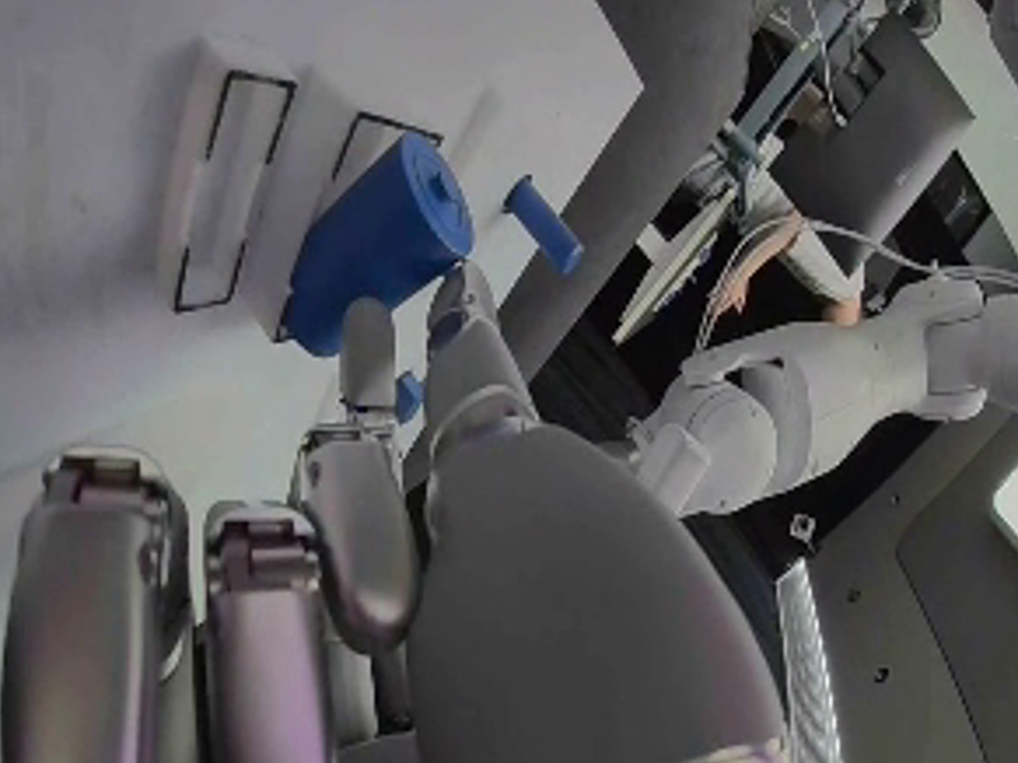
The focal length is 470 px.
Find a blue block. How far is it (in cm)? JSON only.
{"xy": [369, 246], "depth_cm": 12.0}
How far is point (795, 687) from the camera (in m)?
1.93
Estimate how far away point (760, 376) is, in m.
0.35
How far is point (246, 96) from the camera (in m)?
0.09
